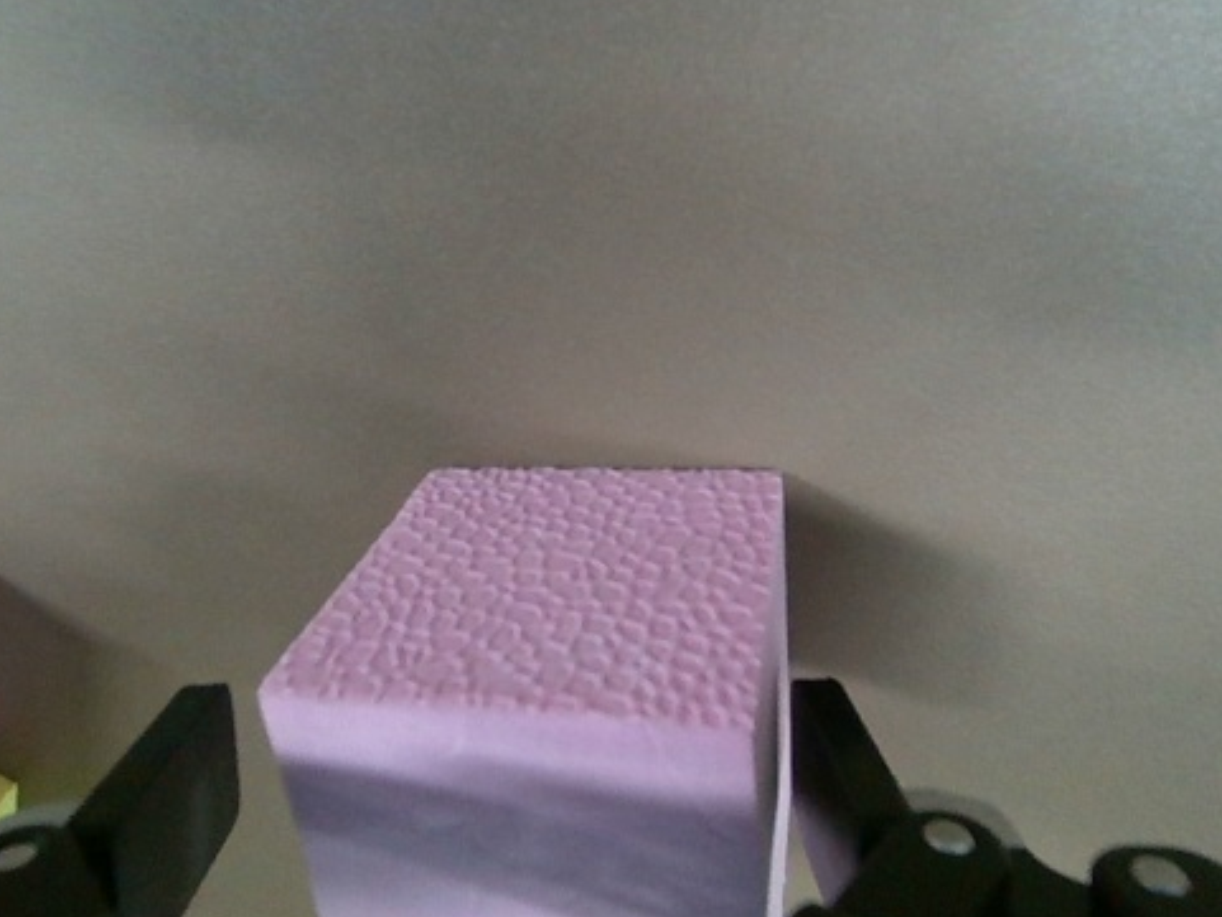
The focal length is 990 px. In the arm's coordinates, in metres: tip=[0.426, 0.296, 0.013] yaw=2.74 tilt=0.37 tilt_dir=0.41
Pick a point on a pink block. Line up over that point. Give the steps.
Pink block: at (527, 720)
Where the gripper would land: (515, 699)
Error right in the picture ≈ 0.017 m
Error up in the picture ≈ 0.035 m (measured parallel to the ground, though from here the point appears below the landing spot)
Picture right, in the arm's axes = (cos(yaw), sin(yaw)) = (cos(2.74), sin(2.74)) = (-0.920, 0.391)
Picture up, in the arm's axes = (-sin(yaw), cos(yaw)) = (-0.391, -0.920)
Move = error right · picture right + error up · picture up = 0.017 · (-0.920, 0.391) + 0.035 · (-0.391, -0.920) = (-0.029, -0.026) m
Target = tip + move = (0.426, 0.296) + (-0.029, -0.026) = (0.397, 0.270) m
Distance to move = √((-0.029)² + (-0.026)²) = 0.039 m
Lined up to begin with (within 0.02 m)? 0.039 ≥ 0.02, so no
